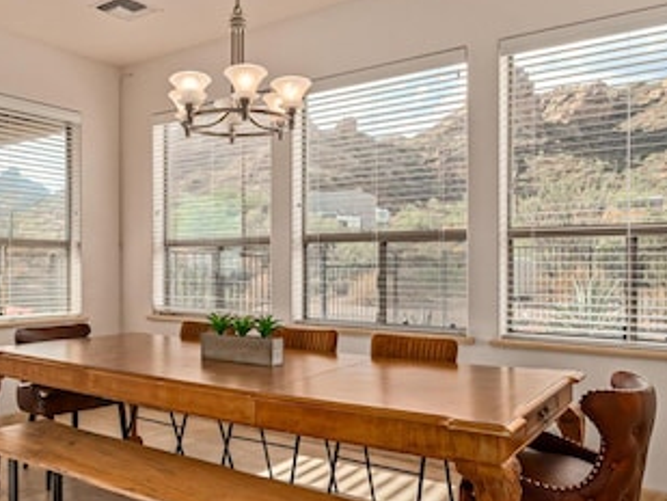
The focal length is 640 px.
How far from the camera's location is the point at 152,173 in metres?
5.34

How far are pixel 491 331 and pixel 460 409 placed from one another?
1.92m

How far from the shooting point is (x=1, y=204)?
455 centimetres

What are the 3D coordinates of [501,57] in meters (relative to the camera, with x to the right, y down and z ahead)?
(0.93, -1.10, 3.88)

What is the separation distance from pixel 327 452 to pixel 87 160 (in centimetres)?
307

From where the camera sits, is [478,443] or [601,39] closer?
[478,443]

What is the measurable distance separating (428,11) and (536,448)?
264 cm

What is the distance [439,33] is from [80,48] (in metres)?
2.83

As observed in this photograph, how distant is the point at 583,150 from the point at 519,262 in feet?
2.25

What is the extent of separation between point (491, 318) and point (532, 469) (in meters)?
1.51

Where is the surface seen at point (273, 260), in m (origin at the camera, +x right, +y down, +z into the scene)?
(-0.46, 0.07, 4.70)

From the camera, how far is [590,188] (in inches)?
144

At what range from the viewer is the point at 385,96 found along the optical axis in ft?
14.1

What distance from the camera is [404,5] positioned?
4.18 meters

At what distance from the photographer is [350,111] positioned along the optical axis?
4.43 metres

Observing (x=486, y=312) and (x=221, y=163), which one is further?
(x=221, y=163)

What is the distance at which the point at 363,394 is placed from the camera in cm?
222

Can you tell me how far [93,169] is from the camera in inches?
207

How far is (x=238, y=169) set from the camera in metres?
4.93

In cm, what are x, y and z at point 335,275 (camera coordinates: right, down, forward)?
(-1, 17, 448)

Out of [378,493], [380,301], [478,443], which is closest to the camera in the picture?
[478,443]

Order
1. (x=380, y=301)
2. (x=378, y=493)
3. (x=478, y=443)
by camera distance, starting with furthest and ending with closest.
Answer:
(x=380, y=301), (x=378, y=493), (x=478, y=443)

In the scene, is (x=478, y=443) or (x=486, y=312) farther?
(x=486, y=312)
